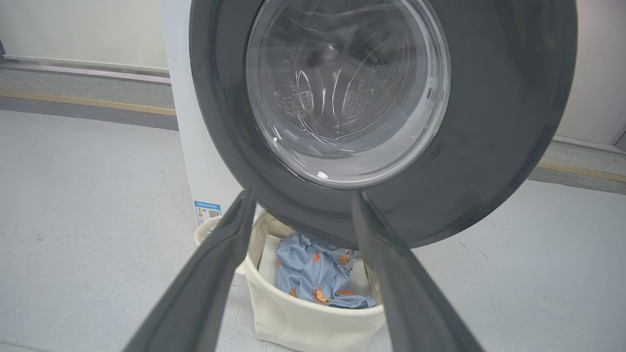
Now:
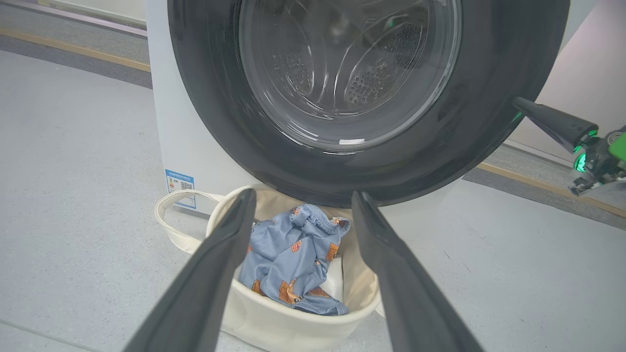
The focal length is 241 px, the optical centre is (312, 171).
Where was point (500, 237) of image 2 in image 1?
[513, 221]
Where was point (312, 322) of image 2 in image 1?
[346, 316]
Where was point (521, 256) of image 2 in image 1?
[536, 237]
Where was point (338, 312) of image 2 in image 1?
[368, 304]
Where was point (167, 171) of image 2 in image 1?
[195, 202]
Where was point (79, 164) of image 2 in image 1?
[111, 206]
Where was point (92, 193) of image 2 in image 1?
[128, 232]
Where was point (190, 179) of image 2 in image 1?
[217, 206]
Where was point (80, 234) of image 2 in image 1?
[124, 270]
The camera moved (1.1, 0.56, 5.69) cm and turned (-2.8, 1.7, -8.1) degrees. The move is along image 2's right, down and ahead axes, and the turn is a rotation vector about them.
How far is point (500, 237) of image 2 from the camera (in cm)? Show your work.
Match in image 1: (513, 221)
Lens distortion: small
Corrected for the turn = (513, 221) rotated by (2.8, -1.7, 8.1) degrees = (491, 234)
Shift in x = 491 - 500 = -9 px, too small to triangulate
Depth ≈ 91.6 cm
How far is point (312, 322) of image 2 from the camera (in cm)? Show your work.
Match in image 1: (346, 316)
Lens distortion: small
Corrected for the turn = (346, 316) rotated by (2.8, -1.7, 8.1) degrees = (319, 303)
Shift in y = 303 - 322 = -19 px
Pixels from centre = 303 - 171 = 132 px
Depth = (focal length × move down - pixels from centre × move ahead) / shift = (241 × 0.56 - 132 × 5.69) / (-19) = (134.96 - 751.08) / (-19) = -616.12 / (-19) = 32.4 cm
